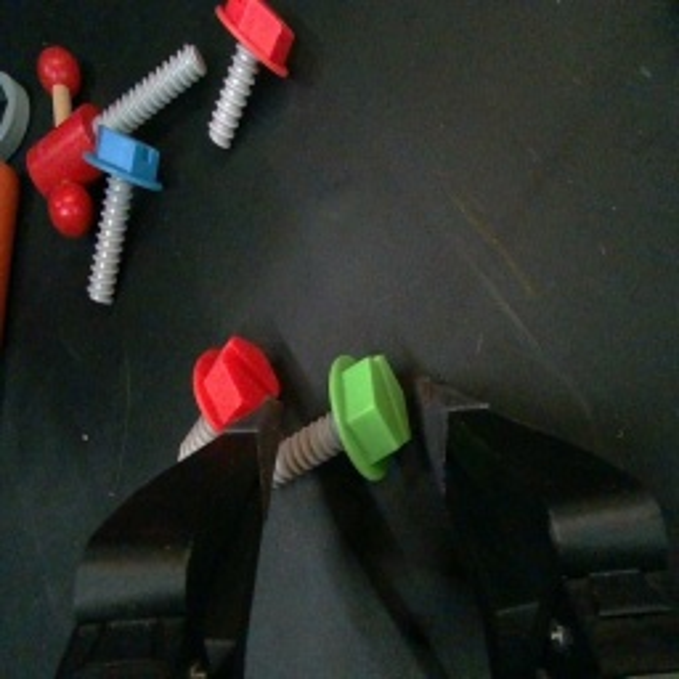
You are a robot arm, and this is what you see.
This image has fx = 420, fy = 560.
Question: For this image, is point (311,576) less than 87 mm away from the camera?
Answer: No

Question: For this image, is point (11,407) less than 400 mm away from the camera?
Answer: Yes

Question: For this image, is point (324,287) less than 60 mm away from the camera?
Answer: No

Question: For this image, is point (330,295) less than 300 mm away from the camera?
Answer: Yes

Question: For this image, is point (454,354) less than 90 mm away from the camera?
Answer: No

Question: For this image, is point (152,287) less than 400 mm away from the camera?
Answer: Yes

